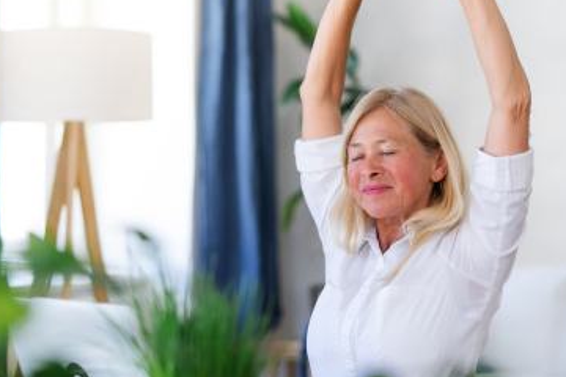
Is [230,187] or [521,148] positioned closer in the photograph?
[521,148]

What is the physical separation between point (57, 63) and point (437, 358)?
197cm

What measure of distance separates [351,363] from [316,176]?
43cm

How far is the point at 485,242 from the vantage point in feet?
5.79

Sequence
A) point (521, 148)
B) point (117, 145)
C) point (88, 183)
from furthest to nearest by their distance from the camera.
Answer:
point (117, 145)
point (88, 183)
point (521, 148)

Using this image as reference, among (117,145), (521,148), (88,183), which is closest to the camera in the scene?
(521,148)

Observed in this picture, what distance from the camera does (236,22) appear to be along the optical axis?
4.84m

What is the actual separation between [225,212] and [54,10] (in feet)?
3.95

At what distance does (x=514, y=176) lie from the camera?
1.70 m

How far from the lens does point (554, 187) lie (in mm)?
4832

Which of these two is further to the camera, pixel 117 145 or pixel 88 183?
pixel 117 145

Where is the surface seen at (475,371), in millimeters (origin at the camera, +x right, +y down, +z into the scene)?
(63, 60, 343)

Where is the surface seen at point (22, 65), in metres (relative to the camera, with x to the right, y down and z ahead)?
(-0.84, -0.40, 3.32)

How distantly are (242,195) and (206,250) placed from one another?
31 cm

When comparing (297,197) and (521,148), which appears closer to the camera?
(521,148)

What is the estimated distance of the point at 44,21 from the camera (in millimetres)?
4417

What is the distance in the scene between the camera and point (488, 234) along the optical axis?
1.76 m

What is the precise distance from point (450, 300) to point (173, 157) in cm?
310

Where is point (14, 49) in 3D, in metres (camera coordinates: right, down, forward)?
(-0.87, -0.45, 3.33)

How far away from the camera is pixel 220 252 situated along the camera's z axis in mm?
4820

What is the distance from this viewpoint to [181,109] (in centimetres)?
479

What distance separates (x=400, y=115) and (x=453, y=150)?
123 millimetres

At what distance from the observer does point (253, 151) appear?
15.9 ft
